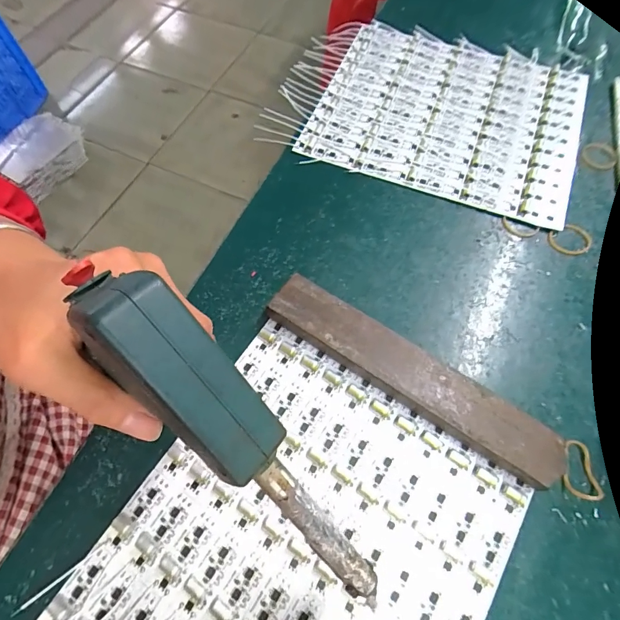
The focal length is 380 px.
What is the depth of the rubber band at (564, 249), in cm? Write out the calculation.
Endpoints: (546, 240), (592, 240)
Real span ≈ 3.5 cm
Span in the image = 592 − 546 = 46 px
Depth = focal length × real span ÷ span in the image = 380 × 3.5 ÷ 46 = 28.9 cm
